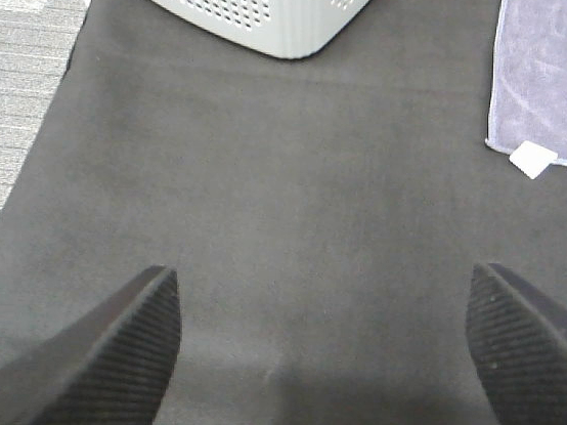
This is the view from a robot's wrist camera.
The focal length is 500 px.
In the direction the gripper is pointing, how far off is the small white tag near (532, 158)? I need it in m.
0.29

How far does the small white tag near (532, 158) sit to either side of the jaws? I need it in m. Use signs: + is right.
0.18

